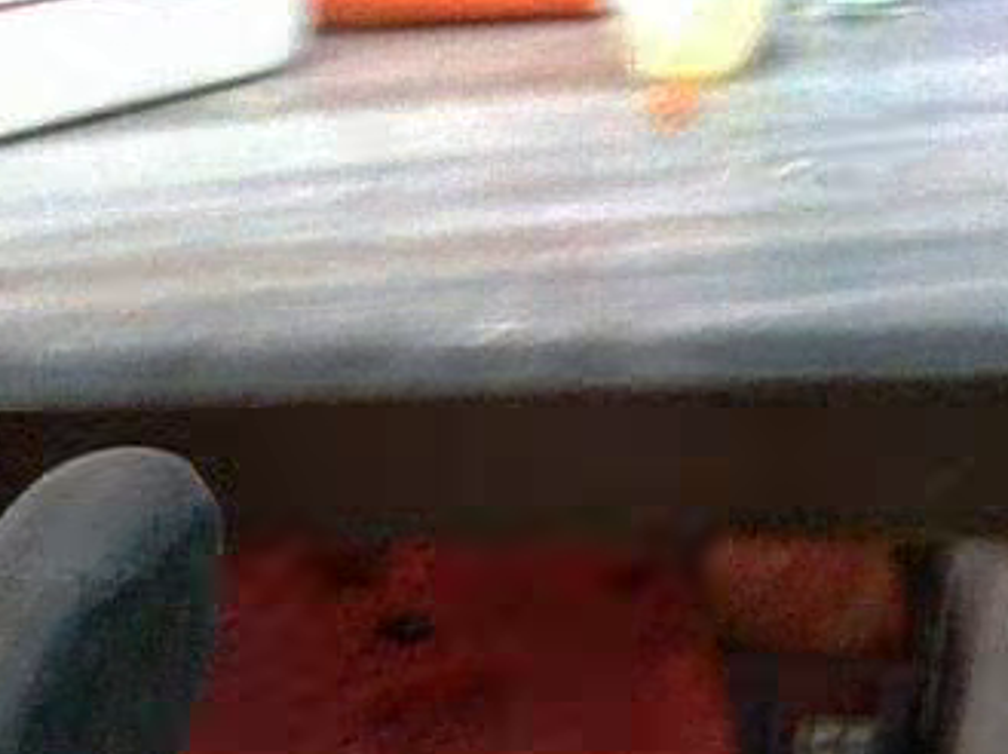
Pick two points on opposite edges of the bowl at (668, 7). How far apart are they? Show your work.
Actual span ~ 6.7 cm
Edges: (611, 7), (773, 7)
Span in pixels = 773 - 611 = 162 px
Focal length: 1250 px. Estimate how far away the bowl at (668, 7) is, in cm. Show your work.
Depth = focal length * actual span / span in pixels = 1250 * 6.7 / 162 = 51.7 cm
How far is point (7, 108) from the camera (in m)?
0.51
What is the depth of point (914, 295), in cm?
32.7
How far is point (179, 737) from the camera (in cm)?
9.2
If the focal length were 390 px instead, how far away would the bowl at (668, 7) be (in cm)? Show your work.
Depth = focal length * actual span / span in pixels = 390 * 6.7 / 162 = 16.1 cm
